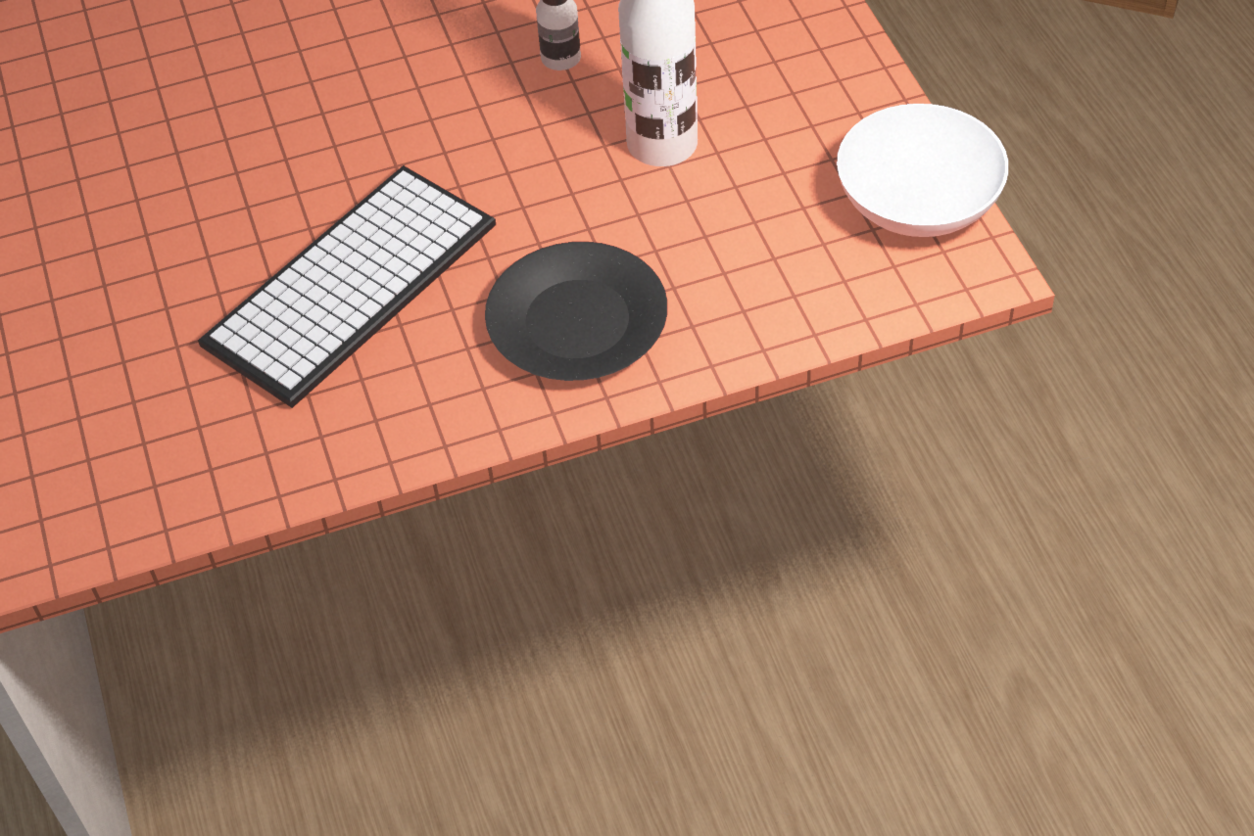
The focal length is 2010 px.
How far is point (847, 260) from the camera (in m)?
2.04
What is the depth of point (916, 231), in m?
2.00
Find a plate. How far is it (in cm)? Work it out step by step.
Location: (576, 310)
Edges: (485, 310), (667, 310)
Apparent size = 667 - 485 = 182 px
Physical size ≈ 18.1 cm
Depth = focal length · physical size / apparent size = 2010 · 18.1 / 182 = 199.9 cm
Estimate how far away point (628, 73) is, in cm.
204.9
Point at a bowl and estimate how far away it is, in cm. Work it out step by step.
Location: (922, 168)
Edges: (839, 170), (1007, 170)
Apparent size = 1007 - 839 = 168 px
Physical size ≈ 17.1 cm
Depth = focal length · physical size / apparent size = 2010 · 17.1 / 168 = 204.6 cm
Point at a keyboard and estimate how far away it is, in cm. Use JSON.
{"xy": [346, 285], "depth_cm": 202.7}
